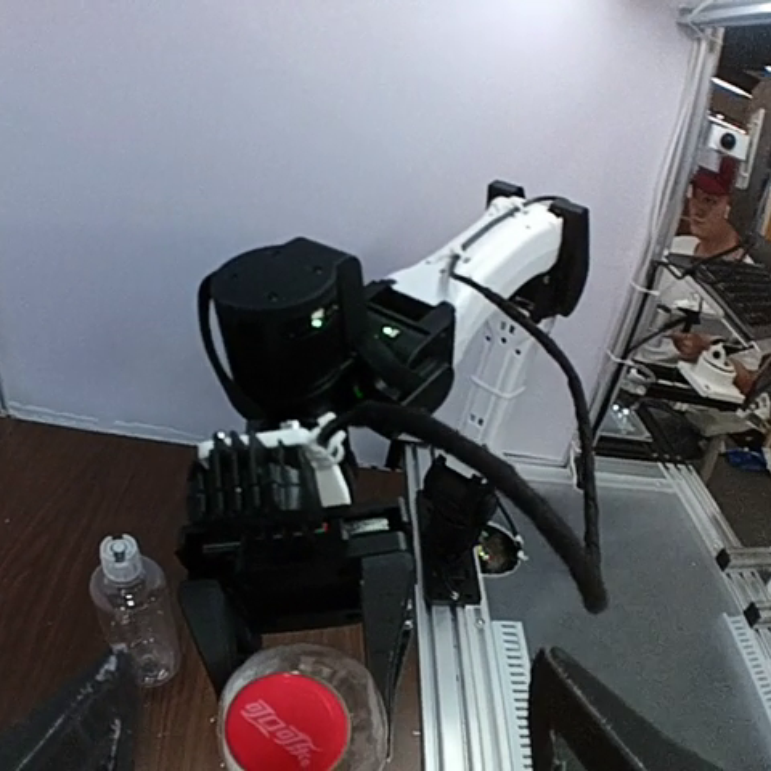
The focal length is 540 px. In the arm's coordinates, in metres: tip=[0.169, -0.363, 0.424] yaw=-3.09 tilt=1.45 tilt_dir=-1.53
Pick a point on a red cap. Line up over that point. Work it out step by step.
Red cap: at (288, 722)
Where the gripper would land: (326, 731)
Offset right in the picture ≈ -0.009 m
Offset up in the picture ≈ 0.003 m
Picture right, in the arm's axes = (cos(yaw), sin(yaw)) = (cos(-3.09), sin(-3.09)) = (-0.999, -0.052)
Picture up, in the arm's axes = (-sin(yaw), cos(yaw)) = (0.052, -0.999)
Move = offset right * picture right + offset up * picture up = -0.009 * (-0.999, -0.052) + 0.003 * (0.052, -0.999) = (0.009, -0.003) m
New position = tip + move = (0.169, -0.363) + (0.009, -0.003) = (0.178, -0.366) m
Distance to move = sqrt(0.009^2 + (-0.003)^2) = 0.009 m
Already lined up (within 0.02 m)? 0.009 < 0.02, so yes
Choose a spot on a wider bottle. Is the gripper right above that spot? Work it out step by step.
Wider bottle: at (127, 585)
Where the gripper would land: (326, 731)
Offset right in the picture ≈ -0.147 m
Offset up in the picture ≈ 0.212 m
Picture right, in the arm's axes = (cos(yaw), sin(yaw)) = (cos(-3.09), sin(-3.09)) = (-0.999, -0.052)
Picture up, in the arm's axes = (-sin(yaw), cos(yaw)) = (0.052, -0.999)
Move = offset right * picture right + offset up * picture up = -0.147 * (-0.999, -0.052) + 0.212 * (0.052, -0.999) = (0.158, -0.204) m
New position = tip + move = (0.169, -0.363) + (0.158, -0.204) = (0.327, -0.567) m
Distance to move = sqrt(0.158^2 + (-0.204)^2) = 0.258 m
Lined up (within 0.02 m)? 0.258 >= 0.02, so no
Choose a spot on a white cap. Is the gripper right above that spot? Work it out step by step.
White cap: at (119, 553)
Where the gripper would land: (326, 731)
Offset right in the picture ≈ -0.152 m
Offset up in the picture ≈ 0.220 m
Picture right, in the arm's axes = (cos(yaw), sin(yaw)) = (cos(-3.09), sin(-3.09)) = (-0.999, -0.052)
Picture up, in the arm's axes = (-sin(yaw), cos(yaw)) = (0.052, -0.999)
Move = offset right * picture right + offset up * picture up = -0.152 * (-0.999, -0.052) + 0.220 * (0.052, -0.999) = (0.163, -0.212) m
New position = tip + move = (0.169, -0.363) + (0.163, -0.212) = (0.332, -0.575) m
Distance to move = sqrt(0.163^2 + (-0.212)^2) = 0.267 m
Lined up (within 0.02 m)? 0.267 >= 0.02, so no
